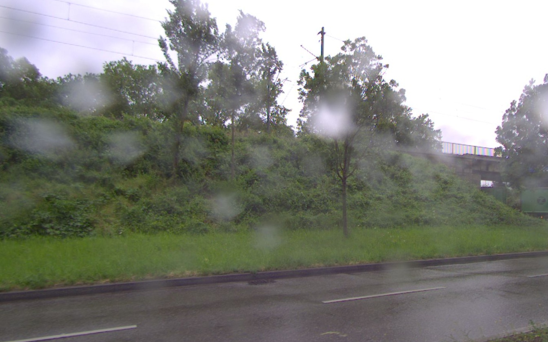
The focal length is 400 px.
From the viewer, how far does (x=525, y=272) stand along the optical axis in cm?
904

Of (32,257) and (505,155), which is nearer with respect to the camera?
(32,257)

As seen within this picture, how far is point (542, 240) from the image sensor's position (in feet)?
49.4

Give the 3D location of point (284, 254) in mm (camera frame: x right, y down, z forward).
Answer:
(286, 2128, 10470)

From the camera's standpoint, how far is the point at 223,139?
25.5 meters

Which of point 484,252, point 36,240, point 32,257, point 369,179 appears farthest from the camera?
point 369,179

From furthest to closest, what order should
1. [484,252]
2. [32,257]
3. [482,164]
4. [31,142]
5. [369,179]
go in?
[482,164], [369,179], [31,142], [484,252], [32,257]

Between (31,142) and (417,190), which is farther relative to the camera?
(417,190)

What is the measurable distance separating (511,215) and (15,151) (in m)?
27.3

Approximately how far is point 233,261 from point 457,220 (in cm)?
1595

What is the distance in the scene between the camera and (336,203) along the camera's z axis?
21.3 m

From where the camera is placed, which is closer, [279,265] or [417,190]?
[279,265]

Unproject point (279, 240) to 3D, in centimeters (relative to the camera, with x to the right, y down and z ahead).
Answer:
(19, 233, 1385)

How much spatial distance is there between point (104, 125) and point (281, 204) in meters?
10.2

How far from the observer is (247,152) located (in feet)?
78.0

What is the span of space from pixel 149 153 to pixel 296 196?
25.0 ft

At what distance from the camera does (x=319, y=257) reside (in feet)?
35.6

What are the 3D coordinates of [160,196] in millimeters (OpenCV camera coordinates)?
(-4483, 1015, 16564)

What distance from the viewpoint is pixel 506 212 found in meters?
25.0

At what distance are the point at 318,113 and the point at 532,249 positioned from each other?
31.1ft

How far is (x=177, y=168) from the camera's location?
2015cm

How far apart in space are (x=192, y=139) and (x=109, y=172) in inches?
256

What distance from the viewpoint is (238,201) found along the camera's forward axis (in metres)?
17.8
